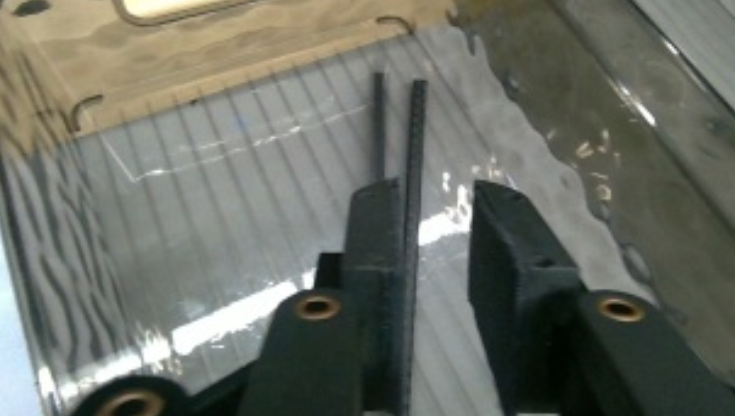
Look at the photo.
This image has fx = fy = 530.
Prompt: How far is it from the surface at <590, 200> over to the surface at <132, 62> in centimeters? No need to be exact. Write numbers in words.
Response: eighteen centimetres

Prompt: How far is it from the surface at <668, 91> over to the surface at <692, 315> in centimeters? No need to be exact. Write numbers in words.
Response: seven centimetres

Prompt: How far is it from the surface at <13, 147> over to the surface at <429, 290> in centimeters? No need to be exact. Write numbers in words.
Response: thirteen centimetres

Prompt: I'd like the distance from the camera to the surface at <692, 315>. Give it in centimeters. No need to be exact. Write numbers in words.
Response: fifteen centimetres

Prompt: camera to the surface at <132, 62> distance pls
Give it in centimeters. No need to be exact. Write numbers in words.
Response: twenty centimetres

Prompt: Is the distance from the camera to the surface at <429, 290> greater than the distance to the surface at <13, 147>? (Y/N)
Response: Y

